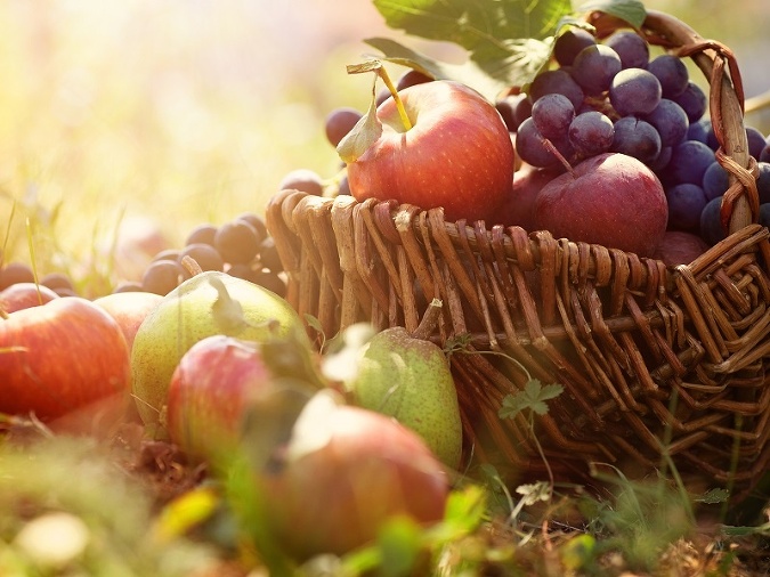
Planning a pinch grasp on the grape located at [634, 92]: how wide is it? I need it in millimetres. Answer in JSON.
Answer: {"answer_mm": 23}
What width must the gripper clear to close on the apple located at [348, 480]? I need it in millimetres. Answer in JSON.
Answer: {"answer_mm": 62}
Which is at less depth: the grape cluster located at [218, 253] or the apple located at [348, 480]? Answer in JSON.
Answer: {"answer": "apple"}
